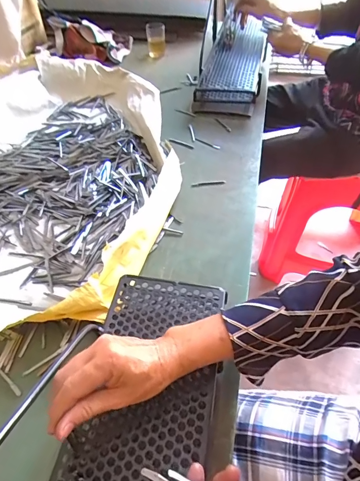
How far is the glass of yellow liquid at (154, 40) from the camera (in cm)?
107.4
